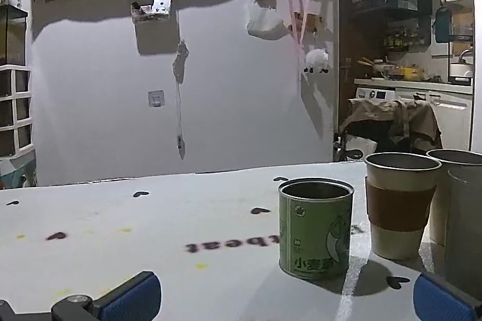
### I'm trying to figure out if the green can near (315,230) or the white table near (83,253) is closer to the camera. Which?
The green can

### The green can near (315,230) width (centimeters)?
6.7 centimeters

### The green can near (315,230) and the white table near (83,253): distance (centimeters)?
26.6 centimeters

